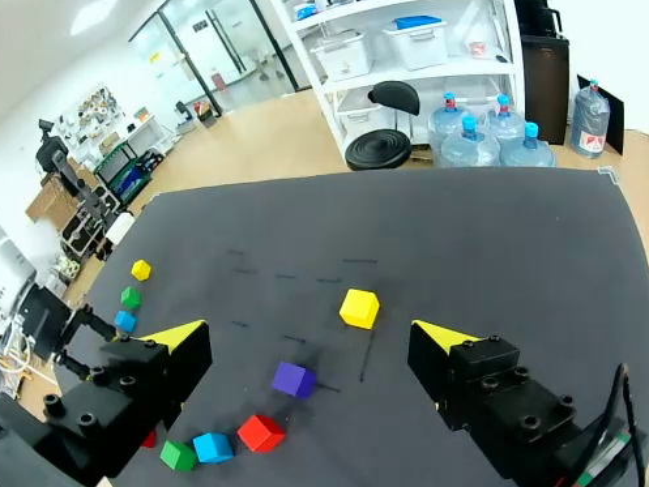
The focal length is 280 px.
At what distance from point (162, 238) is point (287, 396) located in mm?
531

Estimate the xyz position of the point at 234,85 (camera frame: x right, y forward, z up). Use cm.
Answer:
(-138.9, 358.8, 242.6)

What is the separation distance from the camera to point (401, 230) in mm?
354

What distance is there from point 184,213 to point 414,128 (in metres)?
1.404

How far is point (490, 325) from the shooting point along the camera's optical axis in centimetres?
23.2

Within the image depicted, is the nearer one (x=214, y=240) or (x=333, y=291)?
(x=333, y=291)

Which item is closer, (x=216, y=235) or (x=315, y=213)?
(x=315, y=213)

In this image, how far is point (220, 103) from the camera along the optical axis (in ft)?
12.808

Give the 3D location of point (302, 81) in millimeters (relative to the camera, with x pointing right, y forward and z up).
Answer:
(-297, 3287, 2200)

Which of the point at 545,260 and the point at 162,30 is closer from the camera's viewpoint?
the point at 545,260

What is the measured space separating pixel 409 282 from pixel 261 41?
3899 millimetres

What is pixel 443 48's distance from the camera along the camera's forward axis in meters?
0.992

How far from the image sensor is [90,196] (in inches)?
74.83

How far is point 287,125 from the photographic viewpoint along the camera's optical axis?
2.783 m

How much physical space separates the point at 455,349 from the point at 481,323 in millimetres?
208

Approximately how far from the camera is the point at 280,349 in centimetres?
30.9

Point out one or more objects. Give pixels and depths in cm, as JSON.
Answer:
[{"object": "yellow cube", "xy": [359, 307], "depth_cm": 27.7}]

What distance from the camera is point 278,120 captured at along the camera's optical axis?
302.3 cm
